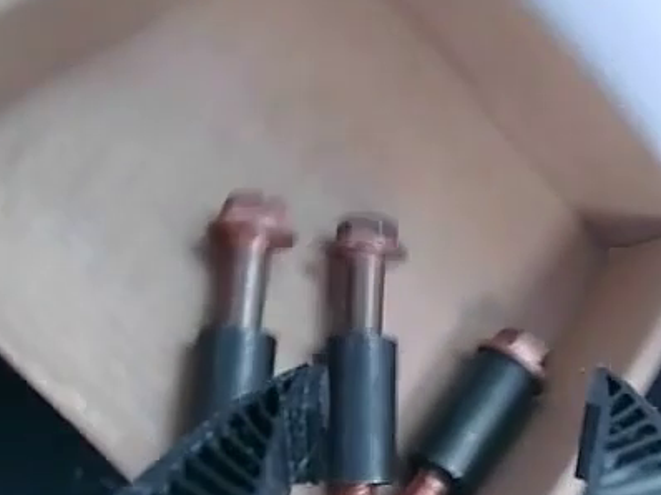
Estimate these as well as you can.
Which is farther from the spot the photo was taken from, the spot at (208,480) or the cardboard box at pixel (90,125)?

The cardboard box at pixel (90,125).

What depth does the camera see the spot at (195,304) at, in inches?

Around 8.5 inches.

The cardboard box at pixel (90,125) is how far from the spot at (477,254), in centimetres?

Around 13.0 centimetres.

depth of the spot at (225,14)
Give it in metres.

Around 0.249 metres.

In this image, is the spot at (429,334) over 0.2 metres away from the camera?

Yes.

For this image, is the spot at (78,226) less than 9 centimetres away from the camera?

No.

